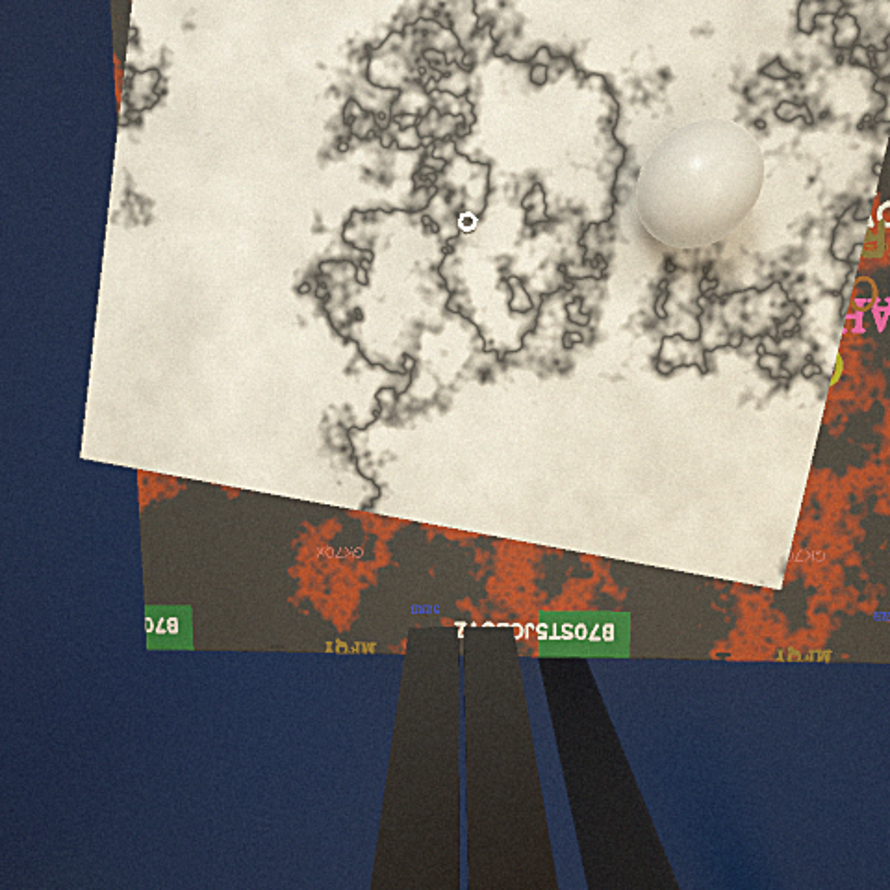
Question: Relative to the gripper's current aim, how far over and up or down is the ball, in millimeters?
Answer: Right by 107mm, up by 119mm.

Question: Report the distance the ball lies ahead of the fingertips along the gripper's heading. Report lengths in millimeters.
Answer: Approximately 159mm.

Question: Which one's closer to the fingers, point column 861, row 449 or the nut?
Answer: The nut.

